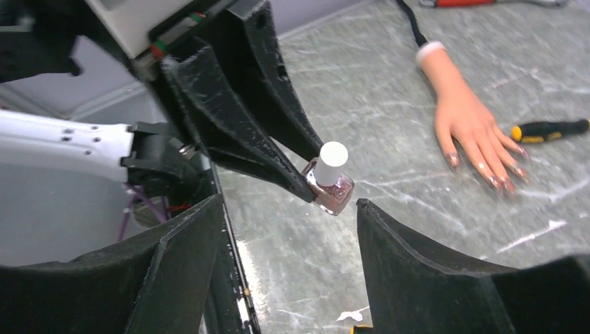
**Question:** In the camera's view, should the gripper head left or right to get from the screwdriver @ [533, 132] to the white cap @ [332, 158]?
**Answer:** left

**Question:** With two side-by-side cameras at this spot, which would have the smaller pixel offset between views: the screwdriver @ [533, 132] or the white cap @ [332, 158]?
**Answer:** the screwdriver

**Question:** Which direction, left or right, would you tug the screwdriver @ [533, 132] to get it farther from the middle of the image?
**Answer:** right

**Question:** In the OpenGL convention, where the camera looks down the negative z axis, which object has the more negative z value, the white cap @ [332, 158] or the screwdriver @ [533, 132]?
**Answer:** the screwdriver

